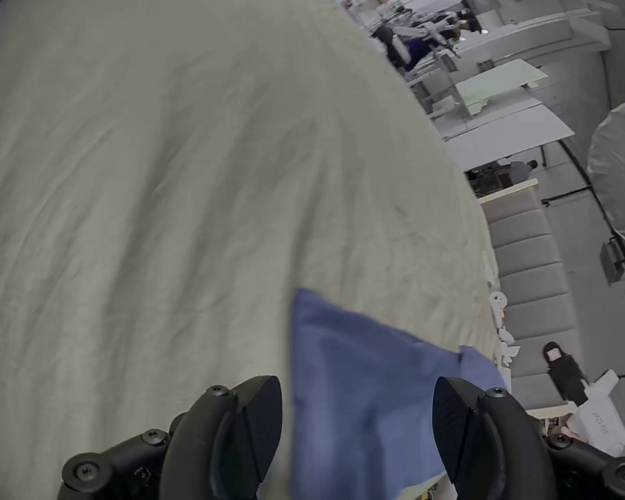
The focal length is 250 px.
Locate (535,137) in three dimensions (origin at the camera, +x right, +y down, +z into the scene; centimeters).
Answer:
(245.0, -138.2, 195.4)

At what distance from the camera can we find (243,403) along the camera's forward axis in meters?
0.078

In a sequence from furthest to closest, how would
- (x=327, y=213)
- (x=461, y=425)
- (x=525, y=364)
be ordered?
1. (x=525, y=364)
2. (x=327, y=213)
3. (x=461, y=425)

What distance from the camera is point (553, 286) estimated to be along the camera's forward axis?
755mm

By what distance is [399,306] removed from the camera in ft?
0.833

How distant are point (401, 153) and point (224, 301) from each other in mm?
399

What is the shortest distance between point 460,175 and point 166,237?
113.6 centimetres

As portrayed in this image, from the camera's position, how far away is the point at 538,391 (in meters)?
0.628

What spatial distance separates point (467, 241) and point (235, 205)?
703 millimetres

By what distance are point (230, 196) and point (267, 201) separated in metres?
0.028

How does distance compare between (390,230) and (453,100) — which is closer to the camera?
(390,230)

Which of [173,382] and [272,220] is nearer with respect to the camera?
[173,382]

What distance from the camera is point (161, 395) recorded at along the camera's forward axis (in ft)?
0.295

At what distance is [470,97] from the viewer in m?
2.914

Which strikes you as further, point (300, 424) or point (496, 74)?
point (496, 74)

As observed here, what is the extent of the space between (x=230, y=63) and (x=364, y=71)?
1.218ft

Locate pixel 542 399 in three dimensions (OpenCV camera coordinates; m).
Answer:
(0.891, 0.599, 0.597)

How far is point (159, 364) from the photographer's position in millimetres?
95

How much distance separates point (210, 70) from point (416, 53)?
439.6 centimetres

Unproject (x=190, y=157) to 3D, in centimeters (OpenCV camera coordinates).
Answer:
(-7.4, -5.5, 13.7)

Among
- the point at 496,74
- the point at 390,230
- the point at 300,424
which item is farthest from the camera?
the point at 496,74

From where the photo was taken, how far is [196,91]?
0.490 feet

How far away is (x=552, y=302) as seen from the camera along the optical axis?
733 millimetres
